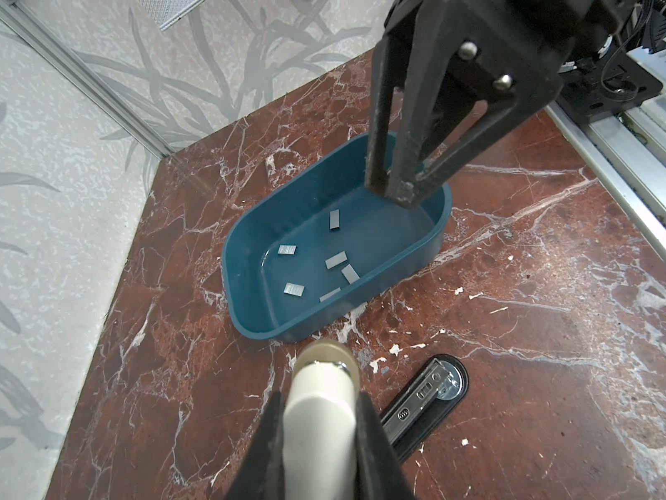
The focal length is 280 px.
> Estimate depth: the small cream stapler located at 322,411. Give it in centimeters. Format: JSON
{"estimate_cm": 7.9}
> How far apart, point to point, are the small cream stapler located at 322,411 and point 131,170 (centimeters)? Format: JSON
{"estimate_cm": 77.7}
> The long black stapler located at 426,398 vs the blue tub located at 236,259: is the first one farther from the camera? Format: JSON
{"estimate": false}
